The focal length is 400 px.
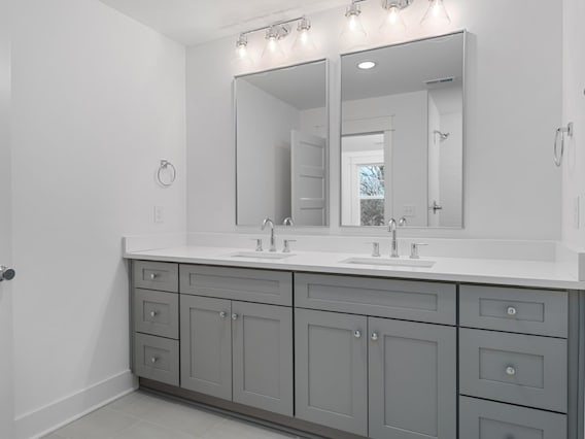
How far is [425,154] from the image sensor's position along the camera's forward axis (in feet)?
7.43

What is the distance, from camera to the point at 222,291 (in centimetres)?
220

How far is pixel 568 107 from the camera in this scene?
1.82 metres

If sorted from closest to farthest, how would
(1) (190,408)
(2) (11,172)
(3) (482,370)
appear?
(3) (482,370) < (2) (11,172) < (1) (190,408)

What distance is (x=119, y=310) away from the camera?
99.7 inches

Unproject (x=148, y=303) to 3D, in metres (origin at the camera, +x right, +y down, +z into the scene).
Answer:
(-0.90, 0.53, 2.49)

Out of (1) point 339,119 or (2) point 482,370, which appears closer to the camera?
(2) point 482,370

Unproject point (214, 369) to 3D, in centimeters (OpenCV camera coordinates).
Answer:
(-44, 84, 223)

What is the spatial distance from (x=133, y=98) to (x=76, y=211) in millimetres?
851

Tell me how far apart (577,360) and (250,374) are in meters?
1.45

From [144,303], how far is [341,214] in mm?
1366

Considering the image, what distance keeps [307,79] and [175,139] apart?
3.55 feet

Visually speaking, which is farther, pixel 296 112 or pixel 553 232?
pixel 296 112

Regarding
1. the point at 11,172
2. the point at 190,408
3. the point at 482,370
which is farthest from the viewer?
the point at 190,408

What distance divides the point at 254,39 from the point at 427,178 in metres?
1.56

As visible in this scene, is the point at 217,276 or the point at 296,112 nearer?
the point at 217,276

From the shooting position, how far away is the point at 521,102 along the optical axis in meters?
2.05

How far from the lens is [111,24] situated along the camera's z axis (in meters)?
2.46

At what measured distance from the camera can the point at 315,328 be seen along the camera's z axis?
1940mm

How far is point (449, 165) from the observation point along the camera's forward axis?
2.22 meters

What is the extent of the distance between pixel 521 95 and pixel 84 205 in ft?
8.04

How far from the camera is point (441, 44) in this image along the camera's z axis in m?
2.22

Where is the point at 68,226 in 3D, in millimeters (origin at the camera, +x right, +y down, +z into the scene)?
(-1249, 37, 2208)
